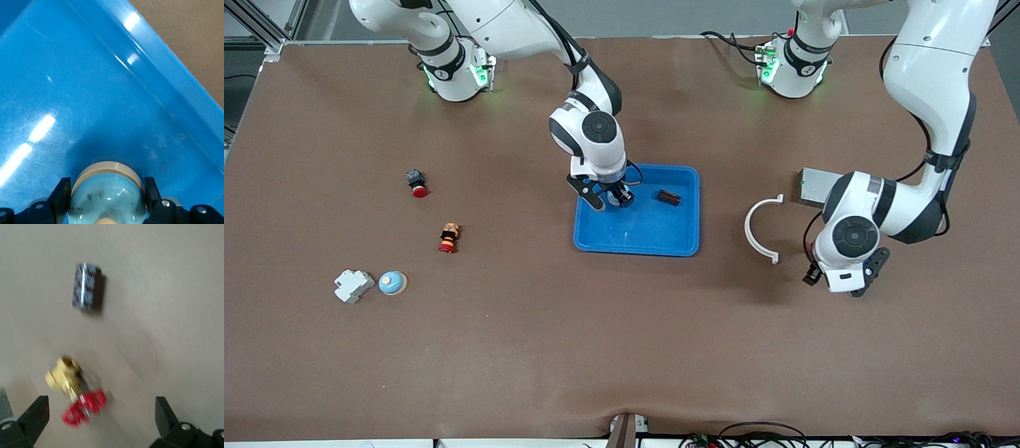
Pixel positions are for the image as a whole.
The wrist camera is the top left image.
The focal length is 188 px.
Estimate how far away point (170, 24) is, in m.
0.143
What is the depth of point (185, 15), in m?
0.142
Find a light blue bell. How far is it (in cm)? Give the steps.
Position in the image: (108, 200)
Opposite edges: (70, 196), (144, 196)
Span in the image = 144 - 70 = 74 px
Real span: about 5.4 cm
Distance from the camera = focal length * real span / span in the image = 188 * 5.4 / 74 = 13.7 cm
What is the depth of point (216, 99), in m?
0.152
